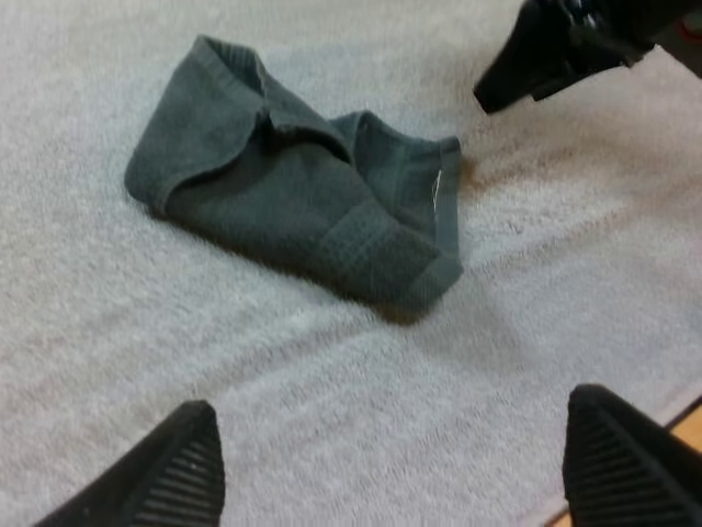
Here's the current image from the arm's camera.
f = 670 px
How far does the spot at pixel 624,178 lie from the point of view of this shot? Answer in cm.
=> Looks like 51 cm.
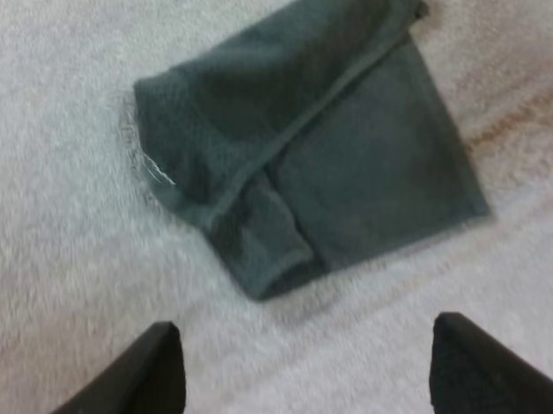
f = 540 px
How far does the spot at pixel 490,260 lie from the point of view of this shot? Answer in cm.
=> Looks like 40 cm.
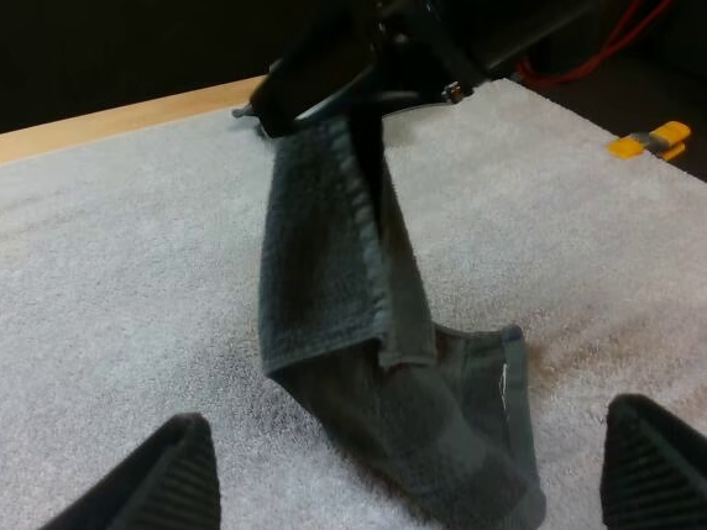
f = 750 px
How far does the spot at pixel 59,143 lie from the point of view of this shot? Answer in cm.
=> Looks like 69 cm.
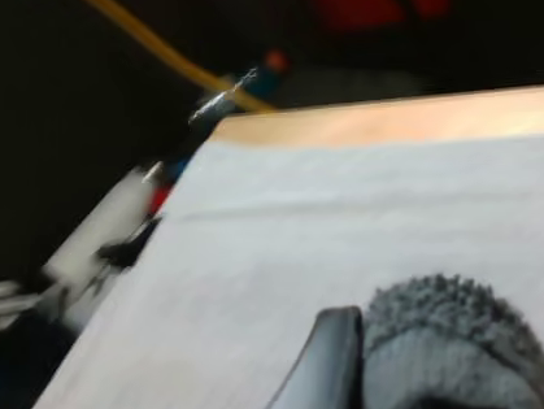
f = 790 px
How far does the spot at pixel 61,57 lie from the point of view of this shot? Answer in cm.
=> Looks like 124 cm.
